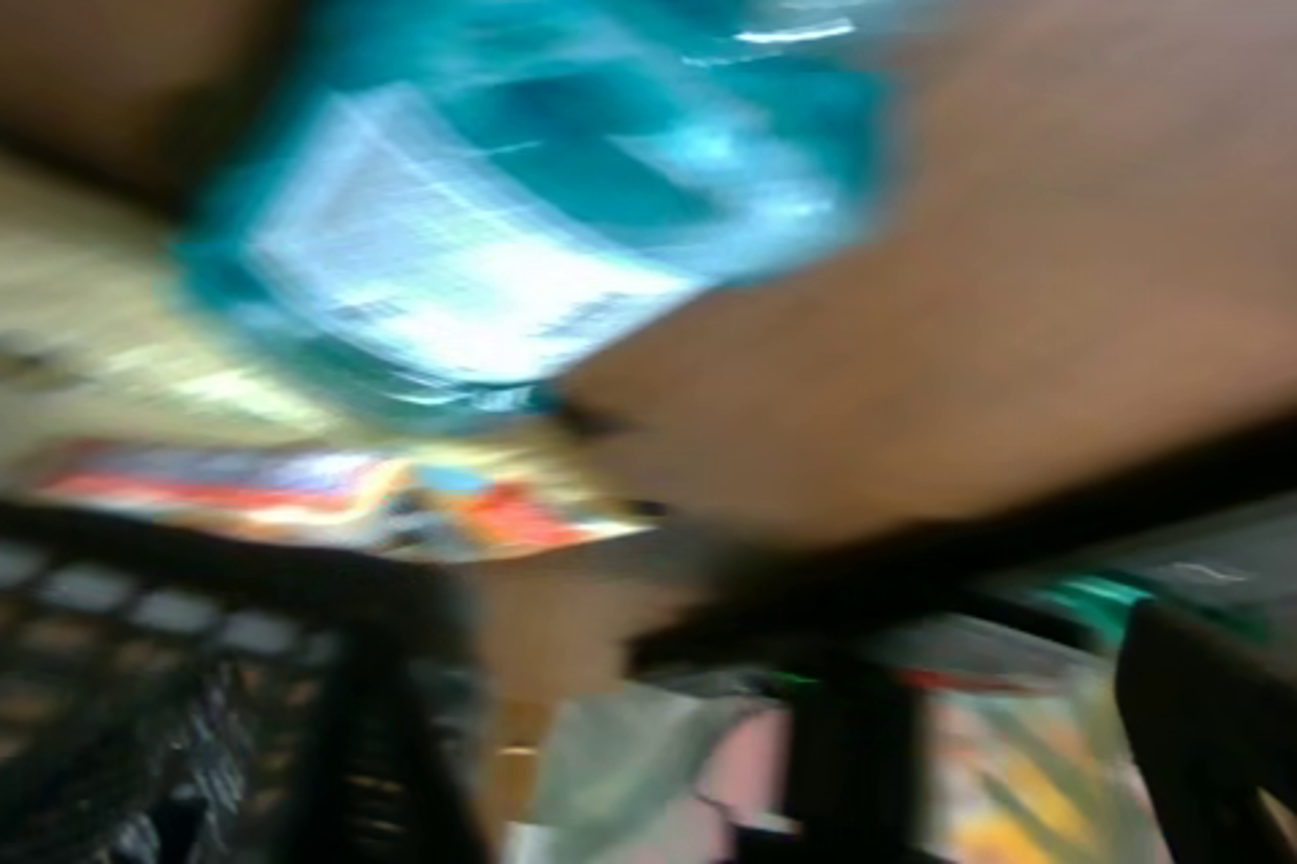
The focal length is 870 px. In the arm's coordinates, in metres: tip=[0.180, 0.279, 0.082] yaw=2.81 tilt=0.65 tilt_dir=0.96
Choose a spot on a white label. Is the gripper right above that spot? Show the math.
White label: pixel (437, 266)
Spot straight below the gripper: (747, 266)
Offset right in the image ≈ -0.049 m
Offset up in the image ≈ -0.014 m
Image right, in the arm's axes = (cos(yaw), sin(yaw)) = (cos(2.81), sin(2.81)) = (-0.946, 0.326)
Image up, in the arm's axes = (-sin(yaw), cos(yaw)) = (-0.326, -0.946)
Move = offset right · image right + offset up · image up = -0.049 · (-0.946, 0.326) + (-0.014) · (-0.326, -0.946) = (0.051, -0.003) m
Target = tip + move = (0.180, 0.279) + (0.051, -0.003) = (0.231, 0.276) m
Distance to move = √(0.051² + (-0.003)²) = 0.051 m
Lined up (within 0.02 m)? 0.051 ≥ 0.02, so no
